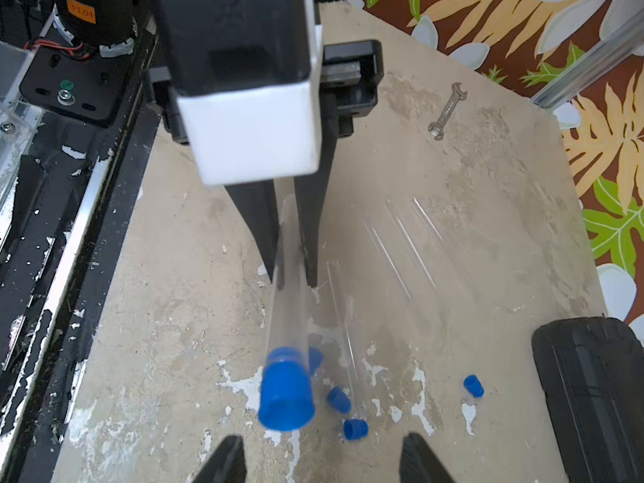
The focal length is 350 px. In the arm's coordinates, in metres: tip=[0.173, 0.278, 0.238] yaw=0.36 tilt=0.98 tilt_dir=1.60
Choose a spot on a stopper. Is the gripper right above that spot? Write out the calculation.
Stopper: pixel (286, 396)
Going straight down, the gripper lands at: (200, 440)
Error right in the picture ≈ -0.012 m (measured in the arm's xy plane; from this camera angle, the point appears right of the landing spot)
Error up in the picture ≈ 0.014 m
Picture right, in the arm's axes = (cos(yaw), sin(yaw)) = (cos(0.36), sin(0.36)) = (0.936, 0.352)
Picture up, in the arm's axes = (-sin(yaw), cos(yaw)) = (-0.352, 0.936)
Move = error right · picture right + error up · picture up = -0.012 · (0.936, 0.352) + 0.014 · (-0.352, 0.936) = (-0.016, 0.009) m
New position = tip + move = (0.173, 0.278) + (-0.016, 0.009) = (0.157, 0.287) m
Distance to move = √((-0.016)² + 0.009²) = 0.018 m
Lined up (within 0.02 m)? 0.018 < 0.02, so yes
